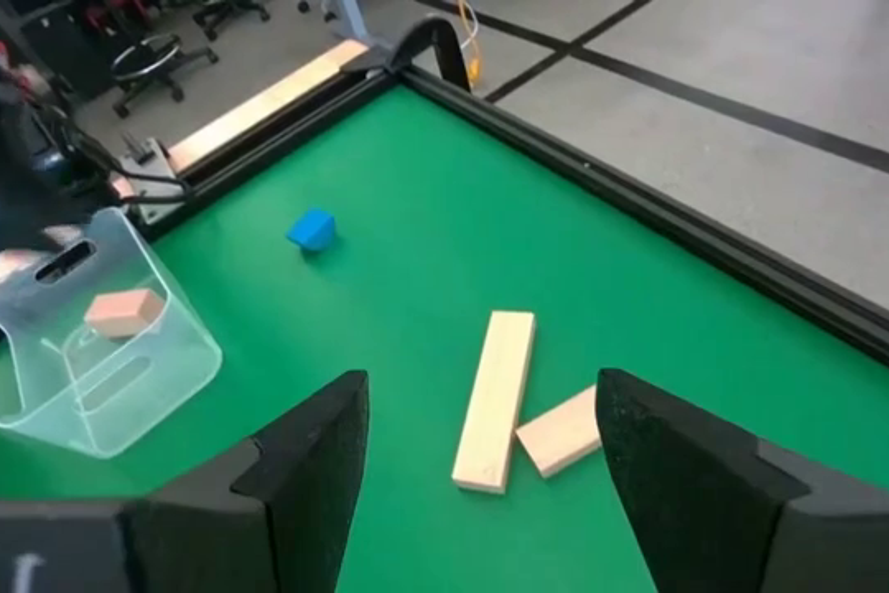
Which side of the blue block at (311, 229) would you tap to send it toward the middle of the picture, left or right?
left
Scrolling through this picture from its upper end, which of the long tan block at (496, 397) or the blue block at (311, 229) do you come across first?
the blue block
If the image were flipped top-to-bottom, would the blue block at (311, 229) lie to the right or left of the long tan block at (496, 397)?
left
